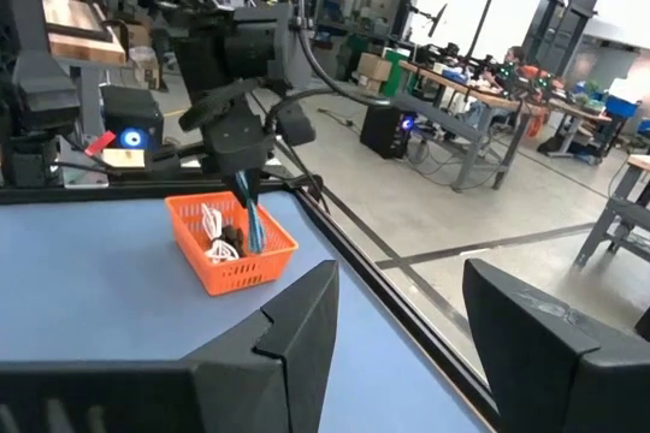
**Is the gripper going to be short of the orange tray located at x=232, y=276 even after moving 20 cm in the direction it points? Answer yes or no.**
yes

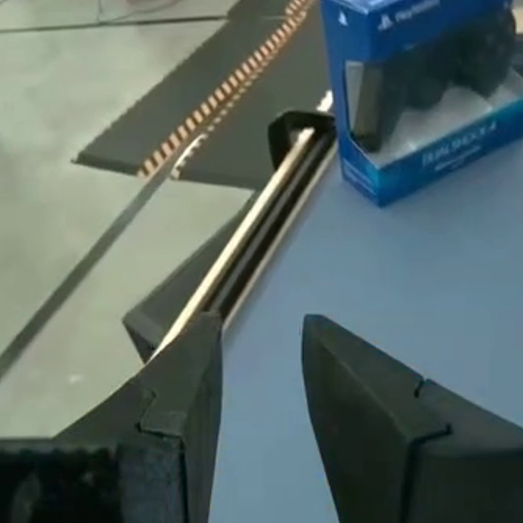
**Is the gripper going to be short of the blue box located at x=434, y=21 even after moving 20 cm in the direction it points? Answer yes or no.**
yes

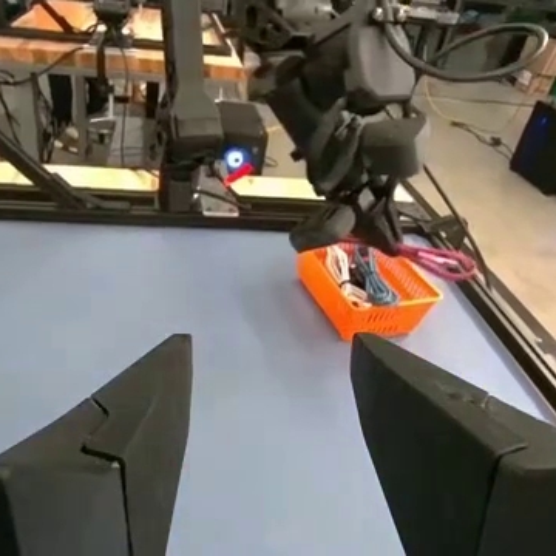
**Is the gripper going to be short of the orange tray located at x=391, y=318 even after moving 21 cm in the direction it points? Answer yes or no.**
yes

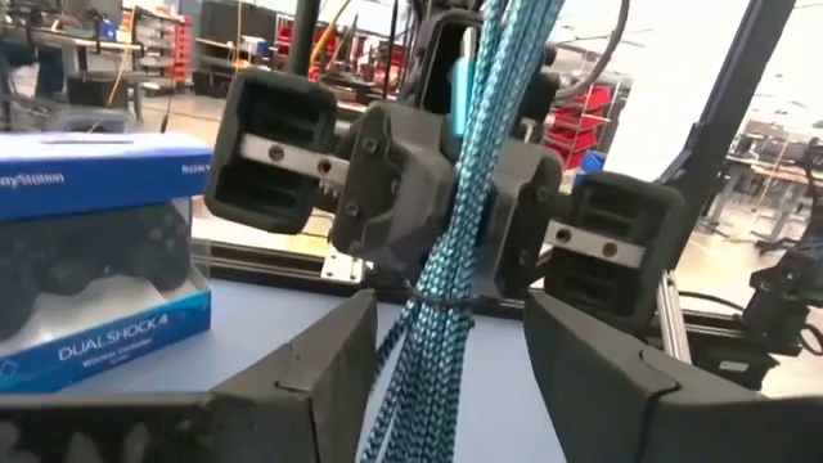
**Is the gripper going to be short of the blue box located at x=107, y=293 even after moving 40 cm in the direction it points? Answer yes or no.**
no

